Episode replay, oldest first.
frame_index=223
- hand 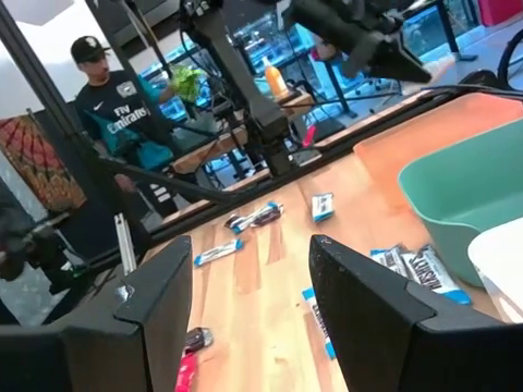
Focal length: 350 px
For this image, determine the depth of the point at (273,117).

71.3 centimetres

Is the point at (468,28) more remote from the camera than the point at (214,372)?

yes

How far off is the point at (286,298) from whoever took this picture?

41.8 centimetres

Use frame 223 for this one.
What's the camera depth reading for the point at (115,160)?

74.1 centimetres

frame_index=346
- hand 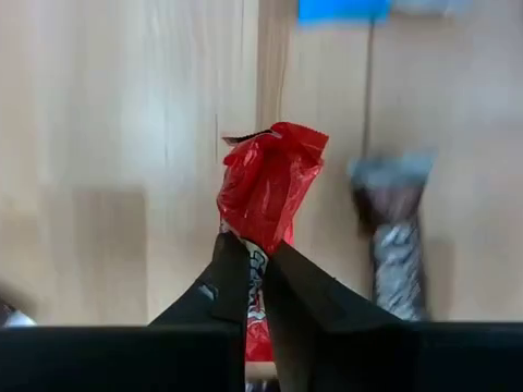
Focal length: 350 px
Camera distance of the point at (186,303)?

6.5 centimetres

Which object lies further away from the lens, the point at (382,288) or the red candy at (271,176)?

the point at (382,288)

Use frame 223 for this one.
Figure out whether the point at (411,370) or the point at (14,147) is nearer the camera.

the point at (411,370)

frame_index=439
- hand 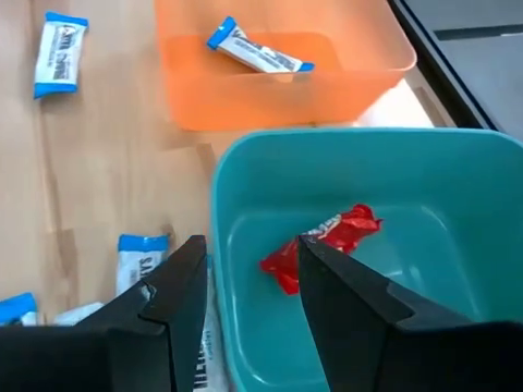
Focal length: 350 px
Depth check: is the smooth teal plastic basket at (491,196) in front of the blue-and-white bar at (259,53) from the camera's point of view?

yes

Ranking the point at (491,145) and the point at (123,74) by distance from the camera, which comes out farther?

the point at (123,74)

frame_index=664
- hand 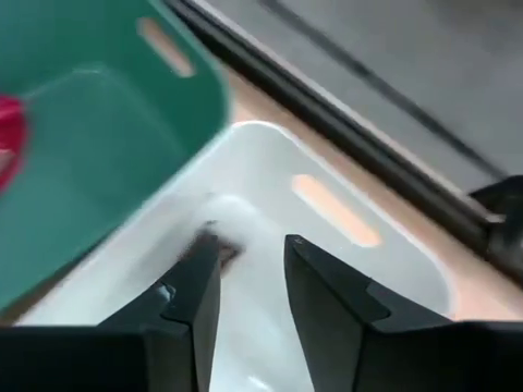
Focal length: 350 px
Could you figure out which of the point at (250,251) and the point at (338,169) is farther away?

the point at (338,169)

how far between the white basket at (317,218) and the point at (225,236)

6.2 centimetres

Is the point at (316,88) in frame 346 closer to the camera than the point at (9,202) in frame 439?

yes

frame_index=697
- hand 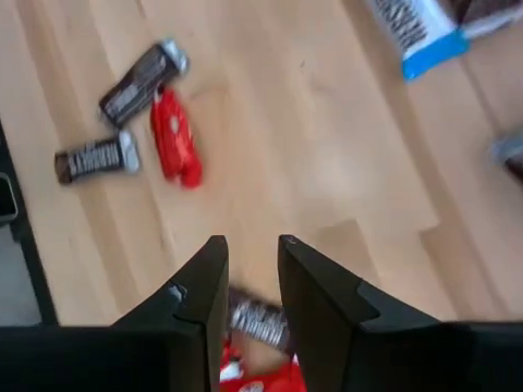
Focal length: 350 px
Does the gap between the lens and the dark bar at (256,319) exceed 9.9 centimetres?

yes

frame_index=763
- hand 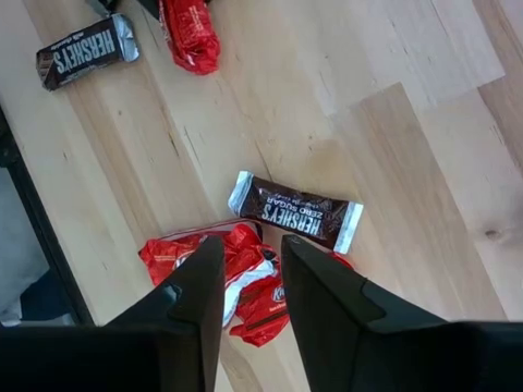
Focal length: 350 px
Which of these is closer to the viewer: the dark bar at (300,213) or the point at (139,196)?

the dark bar at (300,213)

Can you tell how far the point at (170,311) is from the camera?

6.1 centimetres

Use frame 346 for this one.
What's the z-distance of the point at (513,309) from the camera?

16.6 centimetres

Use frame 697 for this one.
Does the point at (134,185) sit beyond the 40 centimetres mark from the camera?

no

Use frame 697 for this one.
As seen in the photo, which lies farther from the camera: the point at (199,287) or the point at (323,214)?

the point at (323,214)

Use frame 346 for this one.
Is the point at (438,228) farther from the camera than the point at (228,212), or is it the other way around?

the point at (438,228)

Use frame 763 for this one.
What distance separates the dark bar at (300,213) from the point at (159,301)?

15.2 centimetres

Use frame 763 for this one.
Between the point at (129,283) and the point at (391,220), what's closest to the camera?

the point at (391,220)

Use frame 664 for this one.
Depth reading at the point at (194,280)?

7.4 centimetres

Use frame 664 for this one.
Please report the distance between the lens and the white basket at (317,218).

21.2 centimetres

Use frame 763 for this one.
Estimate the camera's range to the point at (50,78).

24.4 centimetres

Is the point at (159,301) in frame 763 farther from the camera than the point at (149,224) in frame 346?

no

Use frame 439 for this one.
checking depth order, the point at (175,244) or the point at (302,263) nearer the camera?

the point at (302,263)

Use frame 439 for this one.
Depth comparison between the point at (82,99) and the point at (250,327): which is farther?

the point at (82,99)

